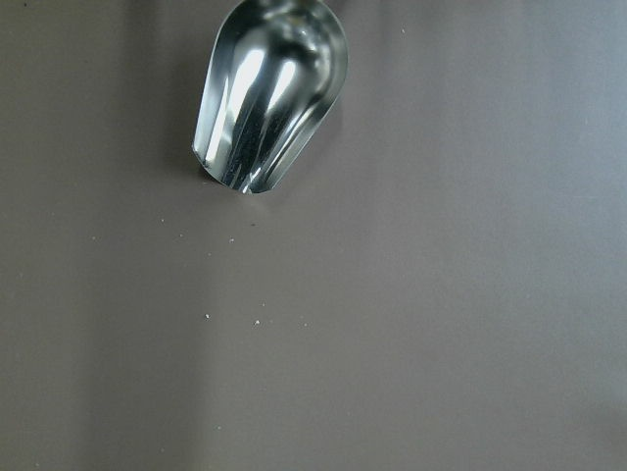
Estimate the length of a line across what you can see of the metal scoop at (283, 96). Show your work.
Physical span ≈ 9.1 cm
Edges: (207, 76), (328, 109)
Span in pixels = sqrt((328 - 207)^2 + (109 - 76)^2) = 125 px
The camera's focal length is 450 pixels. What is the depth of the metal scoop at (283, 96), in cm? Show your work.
Distance = focal length * physical span / span in pixels = 450 * 9.1 / 125 = 32.8 cm
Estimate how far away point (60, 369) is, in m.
0.348
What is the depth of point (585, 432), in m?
0.372
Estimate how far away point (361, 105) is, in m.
0.366
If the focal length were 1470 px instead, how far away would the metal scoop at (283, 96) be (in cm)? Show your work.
Distance = focal length * physical span / span in pixels = 1470 * 9.1 / 125 = 107.0 cm
